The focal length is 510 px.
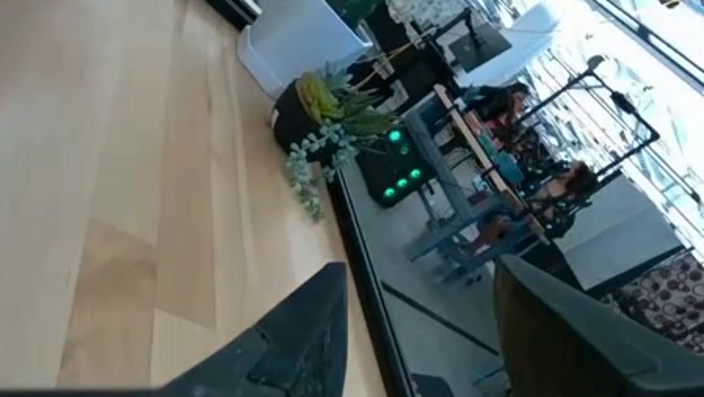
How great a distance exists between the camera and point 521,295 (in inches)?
3.22

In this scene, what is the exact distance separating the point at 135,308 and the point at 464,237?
11.472 feet

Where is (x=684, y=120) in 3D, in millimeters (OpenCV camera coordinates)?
(2525, -595, 3758)

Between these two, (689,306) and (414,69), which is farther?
(414,69)

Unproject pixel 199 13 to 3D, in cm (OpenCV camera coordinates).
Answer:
(-18.8, -22.9, 62.3)

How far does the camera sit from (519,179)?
3024 millimetres

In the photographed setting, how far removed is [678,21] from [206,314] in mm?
4379

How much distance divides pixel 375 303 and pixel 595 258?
3023 millimetres

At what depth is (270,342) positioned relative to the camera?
0.068 m

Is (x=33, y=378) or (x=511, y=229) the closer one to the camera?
(x=33, y=378)

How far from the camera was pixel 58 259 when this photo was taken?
10.37 inches

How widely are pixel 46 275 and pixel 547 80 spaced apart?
3993mm

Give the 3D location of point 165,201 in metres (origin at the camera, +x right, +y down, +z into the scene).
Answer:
(-0.134, 0.002, 0.363)

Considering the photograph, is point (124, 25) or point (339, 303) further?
point (124, 25)

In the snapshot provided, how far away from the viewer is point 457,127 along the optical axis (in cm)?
321.5

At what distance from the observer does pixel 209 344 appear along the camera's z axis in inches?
12.49

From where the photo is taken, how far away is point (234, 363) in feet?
0.205

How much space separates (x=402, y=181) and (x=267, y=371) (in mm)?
3566

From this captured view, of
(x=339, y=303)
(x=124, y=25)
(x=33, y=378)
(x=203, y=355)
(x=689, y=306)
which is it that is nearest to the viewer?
(x=339, y=303)

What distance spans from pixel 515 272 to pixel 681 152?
4.463 metres

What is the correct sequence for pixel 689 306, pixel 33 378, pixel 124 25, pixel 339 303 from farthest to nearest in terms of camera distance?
pixel 689 306 → pixel 124 25 → pixel 33 378 → pixel 339 303

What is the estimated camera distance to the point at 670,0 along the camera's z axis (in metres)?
3.577

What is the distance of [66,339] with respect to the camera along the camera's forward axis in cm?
24.2
